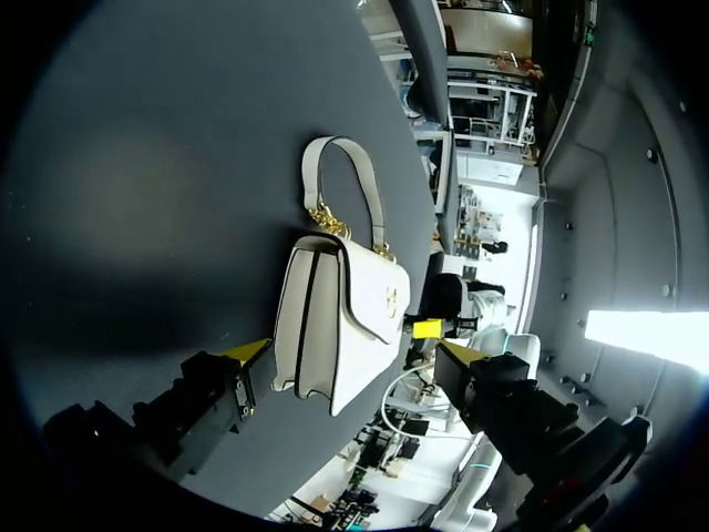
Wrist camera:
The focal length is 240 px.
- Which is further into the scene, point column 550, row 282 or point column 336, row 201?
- point column 550, row 282
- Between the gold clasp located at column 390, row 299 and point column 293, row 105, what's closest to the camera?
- point column 293, row 105
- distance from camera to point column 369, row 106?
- approx. 252 mm
